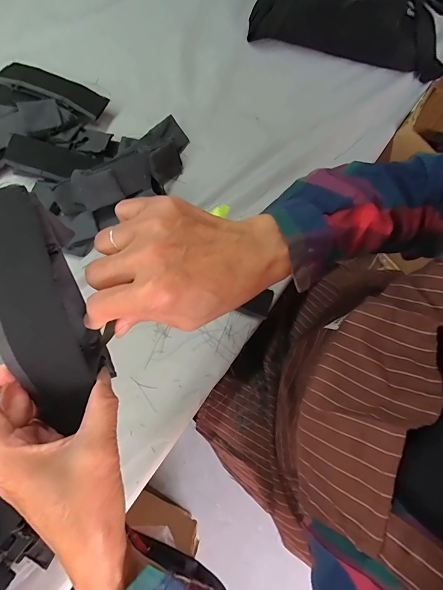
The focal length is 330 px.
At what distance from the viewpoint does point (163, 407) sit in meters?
0.43

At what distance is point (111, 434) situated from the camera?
21.3cm

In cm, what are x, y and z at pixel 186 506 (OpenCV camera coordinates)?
(-11.5, 67.1, 108.0)

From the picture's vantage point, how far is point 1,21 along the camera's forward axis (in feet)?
1.75

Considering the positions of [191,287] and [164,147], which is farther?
[164,147]

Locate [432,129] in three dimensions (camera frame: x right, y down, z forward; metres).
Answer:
(0.628, -0.498, 0.986)

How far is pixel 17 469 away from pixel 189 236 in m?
0.16

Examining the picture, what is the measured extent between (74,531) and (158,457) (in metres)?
0.23

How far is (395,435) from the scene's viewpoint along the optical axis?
0.687ft

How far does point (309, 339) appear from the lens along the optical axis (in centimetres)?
45.5

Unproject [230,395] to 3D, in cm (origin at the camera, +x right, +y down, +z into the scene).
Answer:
(1.3, 14.8, 50.0)

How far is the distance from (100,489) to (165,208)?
17.2 cm

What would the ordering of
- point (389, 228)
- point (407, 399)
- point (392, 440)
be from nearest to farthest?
point (392, 440) < point (407, 399) < point (389, 228)

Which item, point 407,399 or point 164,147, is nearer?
point 407,399

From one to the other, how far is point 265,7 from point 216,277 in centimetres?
50.4

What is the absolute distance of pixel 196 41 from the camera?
65.1 centimetres

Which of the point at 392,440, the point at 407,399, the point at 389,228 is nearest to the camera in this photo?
the point at 392,440

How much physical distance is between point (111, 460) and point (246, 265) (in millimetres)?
147

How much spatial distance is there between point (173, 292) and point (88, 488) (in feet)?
0.41

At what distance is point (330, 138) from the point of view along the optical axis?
53.1 centimetres

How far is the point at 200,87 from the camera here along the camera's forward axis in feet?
1.69

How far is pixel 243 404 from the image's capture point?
49.4cm

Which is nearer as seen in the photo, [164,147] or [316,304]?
[164,147]
